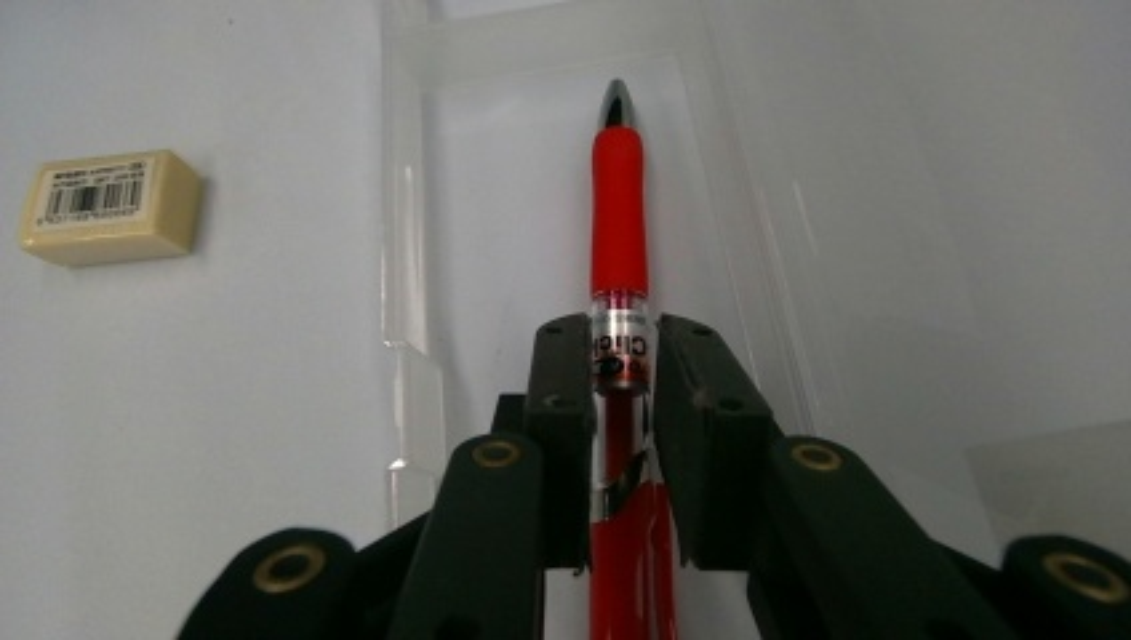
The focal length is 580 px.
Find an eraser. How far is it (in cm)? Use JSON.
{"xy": [110, 206], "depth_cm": 12.9}
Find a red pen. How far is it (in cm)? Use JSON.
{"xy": [630, 534], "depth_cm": 8.4}
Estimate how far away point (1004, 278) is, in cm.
11.8
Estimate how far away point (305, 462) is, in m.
0.119
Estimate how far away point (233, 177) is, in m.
0.144
